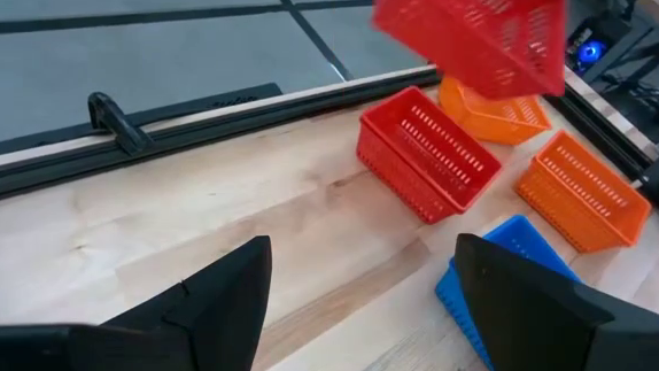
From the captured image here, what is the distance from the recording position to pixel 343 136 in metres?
0.47

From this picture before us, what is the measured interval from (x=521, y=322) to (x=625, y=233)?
0.54m

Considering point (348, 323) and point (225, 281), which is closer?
point (225, 281)

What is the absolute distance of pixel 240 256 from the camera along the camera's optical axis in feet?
0.29

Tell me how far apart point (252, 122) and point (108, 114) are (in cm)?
14.1

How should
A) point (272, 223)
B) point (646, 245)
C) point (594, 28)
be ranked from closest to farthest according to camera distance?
point (272, 223) < point (646, 245) < point (594, 28)

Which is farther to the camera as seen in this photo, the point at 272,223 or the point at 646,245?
the point at 646,245

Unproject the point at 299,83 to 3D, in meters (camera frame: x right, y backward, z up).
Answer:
(-0.149, -1.819, 0.498)

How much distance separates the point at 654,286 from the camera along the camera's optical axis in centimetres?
51.3

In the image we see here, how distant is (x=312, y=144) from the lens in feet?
1.48

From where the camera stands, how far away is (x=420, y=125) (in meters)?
0.49

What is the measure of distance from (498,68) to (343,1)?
241.0 centimetres

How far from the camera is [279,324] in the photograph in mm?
319

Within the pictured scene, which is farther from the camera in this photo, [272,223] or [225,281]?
[272,223]

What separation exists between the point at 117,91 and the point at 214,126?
1291mm

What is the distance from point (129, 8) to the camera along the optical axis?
1.73 m

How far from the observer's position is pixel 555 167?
565 mm

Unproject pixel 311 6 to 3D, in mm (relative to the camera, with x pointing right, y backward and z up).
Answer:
(-109, -2261, 1090)

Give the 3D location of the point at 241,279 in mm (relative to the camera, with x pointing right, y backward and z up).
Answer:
(-19, -81, -21)

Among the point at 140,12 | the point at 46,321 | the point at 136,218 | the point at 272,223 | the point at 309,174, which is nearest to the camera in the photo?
the point at 46,321

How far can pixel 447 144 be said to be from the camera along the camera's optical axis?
47.2 centimetres

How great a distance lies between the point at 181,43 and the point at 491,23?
5.550ft

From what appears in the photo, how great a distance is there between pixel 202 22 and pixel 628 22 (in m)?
2.61
